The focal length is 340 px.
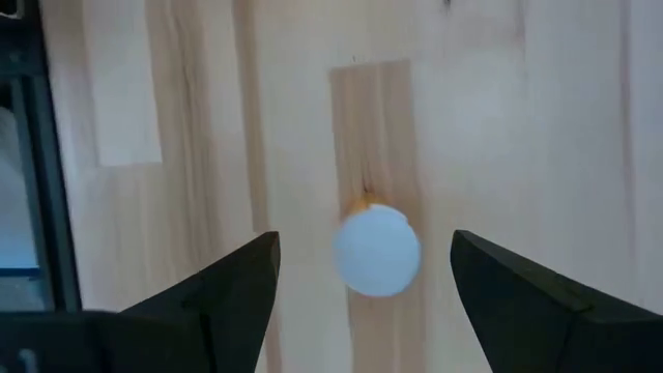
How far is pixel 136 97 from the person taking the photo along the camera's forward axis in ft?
0.545

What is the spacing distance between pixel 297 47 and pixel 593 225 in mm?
160

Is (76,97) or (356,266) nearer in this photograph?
(356,266)

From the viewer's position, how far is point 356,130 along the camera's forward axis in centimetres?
15.8

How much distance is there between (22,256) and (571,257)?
0.915 ft

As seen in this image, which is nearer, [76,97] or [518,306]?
[518,306]

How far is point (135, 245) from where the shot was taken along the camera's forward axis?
17.3 centimetres

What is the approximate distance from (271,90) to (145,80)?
0.065m

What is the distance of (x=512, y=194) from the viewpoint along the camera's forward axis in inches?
6.08

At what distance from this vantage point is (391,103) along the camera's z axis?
0.156 m

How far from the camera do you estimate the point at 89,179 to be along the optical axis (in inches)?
6.78

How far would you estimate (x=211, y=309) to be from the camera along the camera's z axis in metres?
0.060

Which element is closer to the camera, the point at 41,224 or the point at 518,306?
the point at 518,306

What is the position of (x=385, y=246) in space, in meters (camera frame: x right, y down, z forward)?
(0.014, 0.017, 0.099)

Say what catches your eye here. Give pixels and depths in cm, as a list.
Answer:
- orange bottle [377, 249]: 9.9 cm

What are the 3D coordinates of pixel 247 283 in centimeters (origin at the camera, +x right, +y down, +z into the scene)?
(-2.0, 2.1, 7.6)

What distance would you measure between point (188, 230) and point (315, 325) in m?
0.081

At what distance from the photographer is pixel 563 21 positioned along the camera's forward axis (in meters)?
0.146
